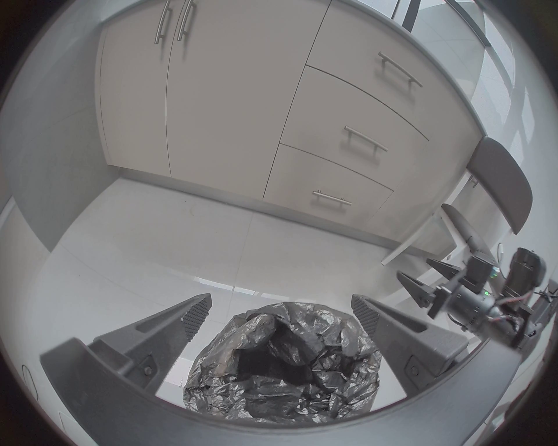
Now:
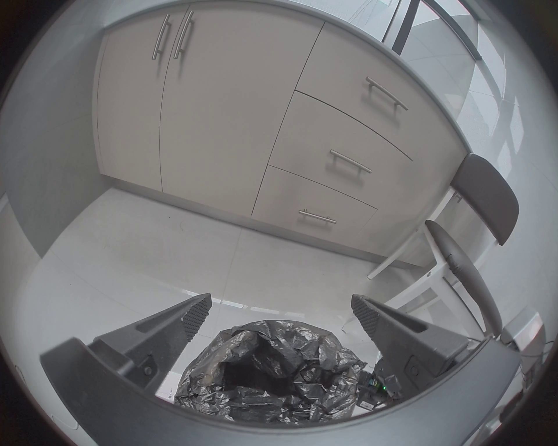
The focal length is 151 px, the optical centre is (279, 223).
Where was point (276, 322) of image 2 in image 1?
[295, 304]
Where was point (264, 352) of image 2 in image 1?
[281, 338]
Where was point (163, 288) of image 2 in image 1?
[173, 274]
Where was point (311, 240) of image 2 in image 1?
[324, 224]
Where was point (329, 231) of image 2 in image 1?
[343, 213]
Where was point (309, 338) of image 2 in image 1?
[330, 321]
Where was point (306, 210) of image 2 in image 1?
[319, 191]
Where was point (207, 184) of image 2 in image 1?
[216, 167]
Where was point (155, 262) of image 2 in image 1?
[165, 248]
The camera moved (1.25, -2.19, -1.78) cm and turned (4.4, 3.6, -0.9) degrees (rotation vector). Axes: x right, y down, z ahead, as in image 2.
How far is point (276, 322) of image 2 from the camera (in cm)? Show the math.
Same point in image 1: (295, 304)
Lens distortion: too large to triangulate
Depth ~ 19.5 cm
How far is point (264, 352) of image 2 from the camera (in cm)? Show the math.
Same point in image 1: (281, 338)
Lens distortion: too large to triangulate
Depth ~ 18.7 cm
